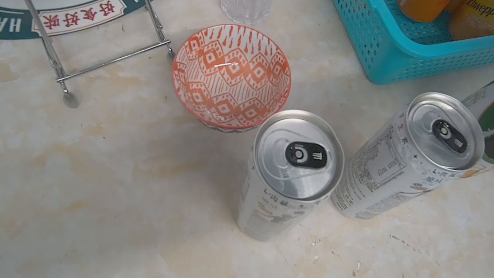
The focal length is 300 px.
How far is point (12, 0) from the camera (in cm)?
23.9
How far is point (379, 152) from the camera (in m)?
0.222
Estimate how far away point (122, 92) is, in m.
0.325
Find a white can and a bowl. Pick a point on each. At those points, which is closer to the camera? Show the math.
White can: pixel (424, 148), depth ≈ 18.9 cm
Bowl: pixel (232, 69), depth ≈ 34.0 cm
Comparison: 18.9 < 34.0
Closer: white can
